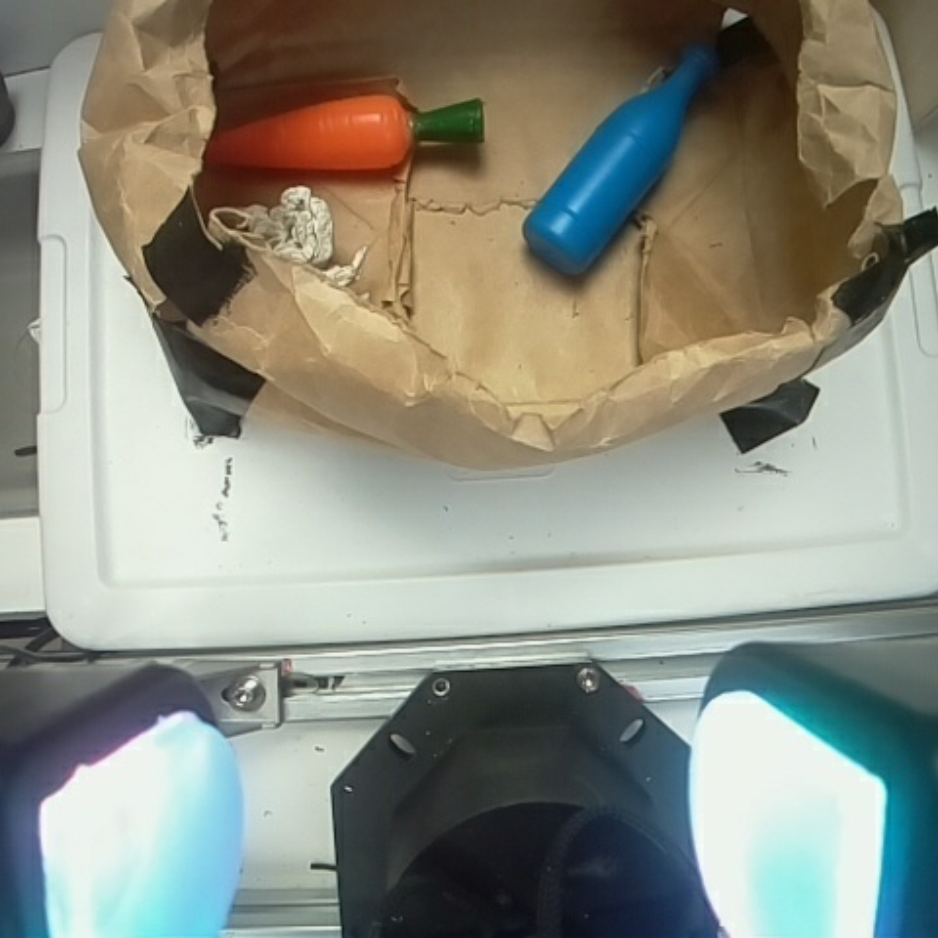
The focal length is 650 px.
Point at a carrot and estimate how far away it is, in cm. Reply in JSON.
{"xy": [311, 135], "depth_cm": 27.0}
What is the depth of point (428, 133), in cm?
27.2
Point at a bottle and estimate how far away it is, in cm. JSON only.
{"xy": [622, 163], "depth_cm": 25.9}
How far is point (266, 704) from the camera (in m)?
0.27
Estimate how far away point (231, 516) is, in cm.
28.1
